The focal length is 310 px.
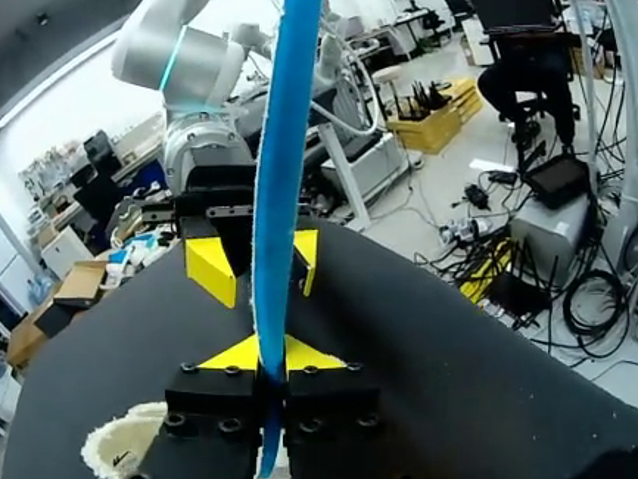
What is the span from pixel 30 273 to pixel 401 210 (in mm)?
4543

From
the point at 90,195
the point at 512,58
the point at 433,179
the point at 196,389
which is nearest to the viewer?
the point at 196,389

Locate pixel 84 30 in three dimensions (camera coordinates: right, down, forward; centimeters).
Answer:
(-294.5, -275.2, 248.5)

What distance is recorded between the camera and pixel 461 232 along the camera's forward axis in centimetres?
129.2

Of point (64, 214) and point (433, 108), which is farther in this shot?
point (64, 214)

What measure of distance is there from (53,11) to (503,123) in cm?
511.5

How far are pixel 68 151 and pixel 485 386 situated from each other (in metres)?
4.975

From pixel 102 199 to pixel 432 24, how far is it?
6.566 metres

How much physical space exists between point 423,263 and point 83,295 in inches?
58.36

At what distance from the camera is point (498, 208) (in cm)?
135.9

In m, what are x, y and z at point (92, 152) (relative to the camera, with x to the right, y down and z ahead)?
(-3.013, -1.163, 3.252)

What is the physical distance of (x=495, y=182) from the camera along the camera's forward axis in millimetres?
1513

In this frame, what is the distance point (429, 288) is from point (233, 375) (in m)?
0.214

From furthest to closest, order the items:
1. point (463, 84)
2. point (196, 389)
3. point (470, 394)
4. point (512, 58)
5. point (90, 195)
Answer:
point (90, 195) > point (463, 84) > point (512, 58) > point (470, 394) > point (196, 389)

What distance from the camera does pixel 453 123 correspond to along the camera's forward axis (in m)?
2.045

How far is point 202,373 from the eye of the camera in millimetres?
80

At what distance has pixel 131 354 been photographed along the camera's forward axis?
0.340 m

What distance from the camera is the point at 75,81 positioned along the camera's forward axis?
2.950 m

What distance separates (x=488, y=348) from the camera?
19.1 centimetres

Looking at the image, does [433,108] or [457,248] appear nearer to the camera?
[457,248]

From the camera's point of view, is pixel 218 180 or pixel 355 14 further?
pixel 355 14

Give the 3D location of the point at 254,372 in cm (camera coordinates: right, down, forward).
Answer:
(-1.8, 4.0, 8.5)

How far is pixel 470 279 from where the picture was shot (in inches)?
44.04
